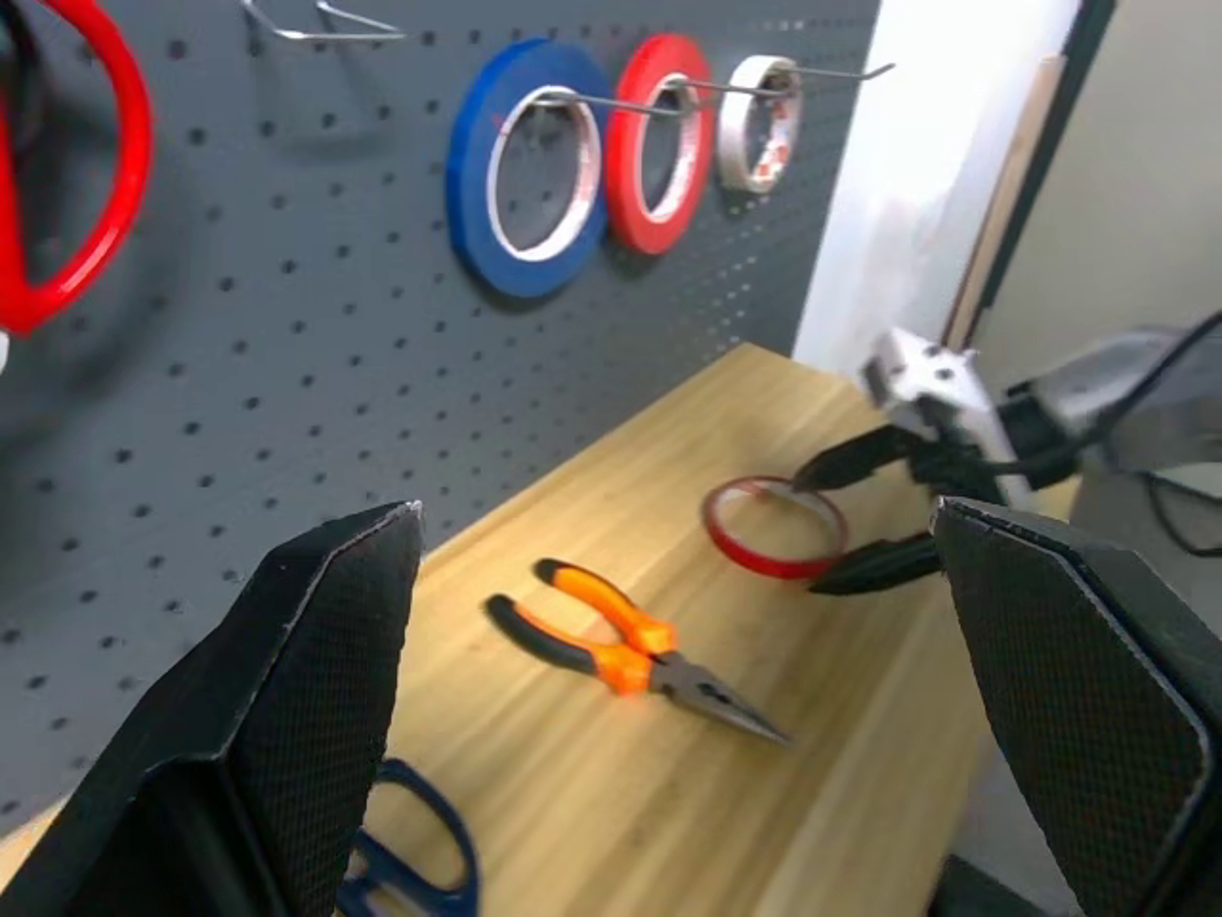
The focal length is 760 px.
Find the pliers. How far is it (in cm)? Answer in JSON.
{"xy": [642, 663], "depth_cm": 36.9}
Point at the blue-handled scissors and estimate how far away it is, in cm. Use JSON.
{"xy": [388, 874], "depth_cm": 28.6}
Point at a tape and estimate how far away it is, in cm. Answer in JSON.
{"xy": [531, 67], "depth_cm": 32.0}
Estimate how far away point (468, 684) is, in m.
0.363
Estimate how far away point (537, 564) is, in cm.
42.4
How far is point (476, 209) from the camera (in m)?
0.324
